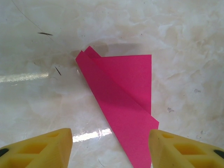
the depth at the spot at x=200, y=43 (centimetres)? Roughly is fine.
about 19 centimetres
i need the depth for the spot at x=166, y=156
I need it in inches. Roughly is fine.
about 3 inches
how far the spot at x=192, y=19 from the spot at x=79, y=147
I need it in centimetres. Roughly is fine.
about 22 centimetres
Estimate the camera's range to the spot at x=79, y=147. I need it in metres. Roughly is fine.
about 0.15 metres
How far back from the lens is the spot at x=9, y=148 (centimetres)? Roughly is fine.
about 6 centimetres
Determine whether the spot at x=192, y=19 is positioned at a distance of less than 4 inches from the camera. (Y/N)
N
